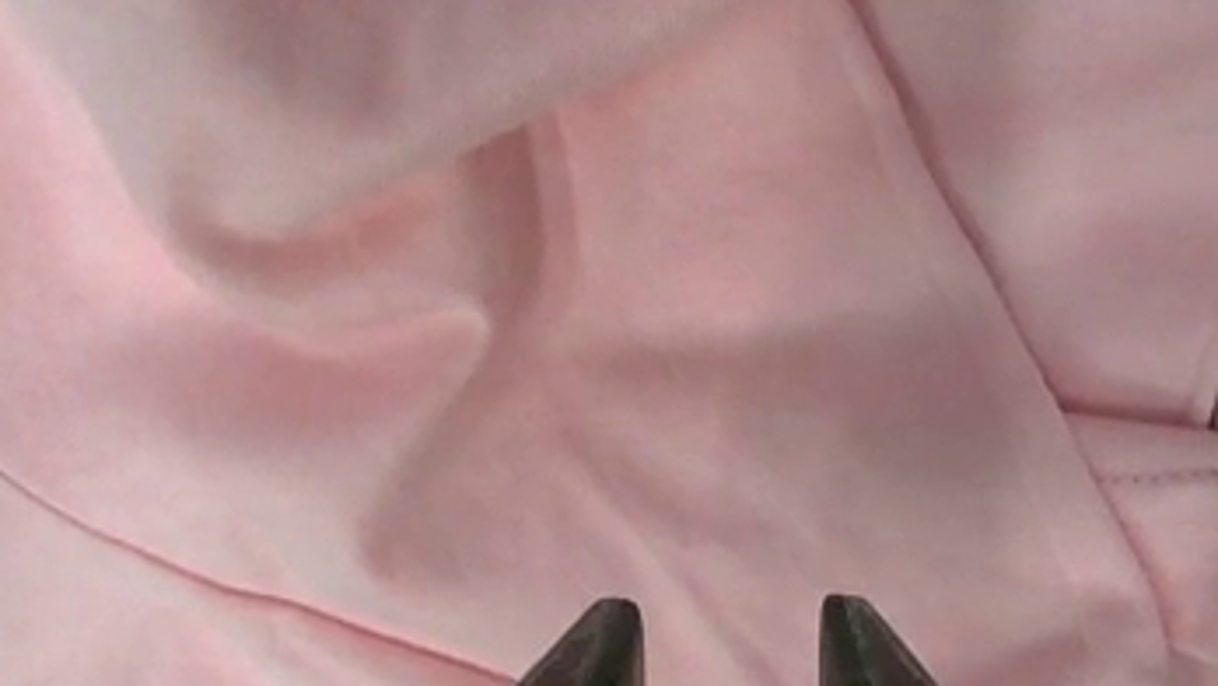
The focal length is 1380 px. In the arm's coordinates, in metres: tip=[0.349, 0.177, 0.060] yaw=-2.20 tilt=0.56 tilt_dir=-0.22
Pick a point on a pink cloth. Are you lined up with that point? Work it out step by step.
Pink cloth: at (362, 131)
Where the gripper would land: (787, 517)
Error right in the picture ≈ -0.043 m
Error up in the picture ≈ 0.050 m
Picture right, in the arm's axes = (cos(yaw), sin(yaw)) = (cos(-2.20), sin(-2.20)) = (-0.589, -0.808)
Picture up, in the arm's axes = (-sin(yaw), cos(yaw)) = (0.808, -0.589)
Move = error right × picture right + error up × picture up = -0.043 × (-0.589, -0.808) + 0.050 × (0.808, -0.589) = (0.066, 0.005) m
Target = tip + move = (0.349, 0.177) + (0.066, 0.005) = (0.415, 0.182) m
Length of the move = √(0.066² + 0.005²) = 0.066 m
Lined up (within 0.02 m)? 0.066 ≥ 0.02, so no
